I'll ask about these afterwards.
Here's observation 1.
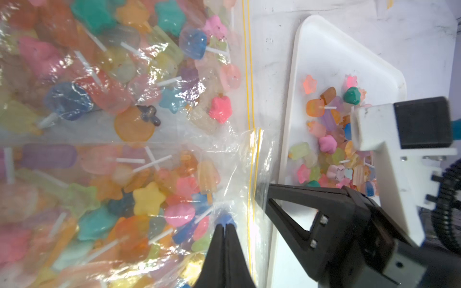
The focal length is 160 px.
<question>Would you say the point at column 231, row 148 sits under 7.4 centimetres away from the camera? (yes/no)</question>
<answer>no</answer>
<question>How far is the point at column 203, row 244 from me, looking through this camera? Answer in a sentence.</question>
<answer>In this image, the depth of the point at column 203, row 244 is roughly 14.0 centimetres.</answer>
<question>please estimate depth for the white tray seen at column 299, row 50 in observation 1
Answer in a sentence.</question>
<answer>The white tray seen at column 299, row 50 in observation 1 has a depth from the camera of 19.5 centimetres.</answer>
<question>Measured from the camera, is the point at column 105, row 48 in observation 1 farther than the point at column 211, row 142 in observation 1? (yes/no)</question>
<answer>no</answer>
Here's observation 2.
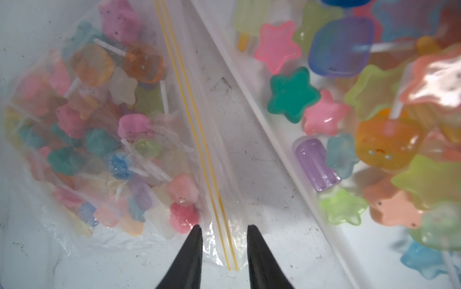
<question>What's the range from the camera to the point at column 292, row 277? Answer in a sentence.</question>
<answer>Relative to the camera, the point at column 292, row 277 sits at a depth of 11.9 centimetres.</answer>
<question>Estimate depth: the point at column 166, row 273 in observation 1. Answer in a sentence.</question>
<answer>The point at column 166, row 273 in observation 1 has a depth from the camera of 12.7 centimetres.</answer>
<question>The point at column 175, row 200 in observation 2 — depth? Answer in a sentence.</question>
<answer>The point at column 175, row 200 in observation 2 lies at roughly 12.2 centimetres from the camera.</answer>
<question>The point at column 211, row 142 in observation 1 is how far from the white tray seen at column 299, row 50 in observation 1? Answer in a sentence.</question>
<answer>The white tray seen at column 299, row 50 in observation 1 and the point at column 211, row 142 in observation 1 are 15.2 centimetres apart.</answer>
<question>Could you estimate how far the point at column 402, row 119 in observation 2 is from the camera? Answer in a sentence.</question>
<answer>The picture puts the point at column 402, row 119 in observation 2 at a depth of 6.3 centimetres.</answer>
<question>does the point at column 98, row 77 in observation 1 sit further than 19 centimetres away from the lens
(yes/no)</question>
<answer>no</answer>
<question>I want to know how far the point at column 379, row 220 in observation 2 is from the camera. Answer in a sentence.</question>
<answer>Along the camera's viewing axis, the point at column 379, row 220 in observation 2 is 7.8 centimetres out.</answer>
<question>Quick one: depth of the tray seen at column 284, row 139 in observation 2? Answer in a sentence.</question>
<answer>The tray seen at column 284, row 139 in observation 2 has a depth from the camera of 9.3 centimetres.</answer>
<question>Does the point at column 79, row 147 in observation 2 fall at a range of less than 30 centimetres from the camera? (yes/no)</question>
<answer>yes</answer>
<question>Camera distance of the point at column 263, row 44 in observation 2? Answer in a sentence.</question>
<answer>From the look of it, the point at column 263, row 44 in observation 2 is 8.0 centimetres from the camera.</answer>
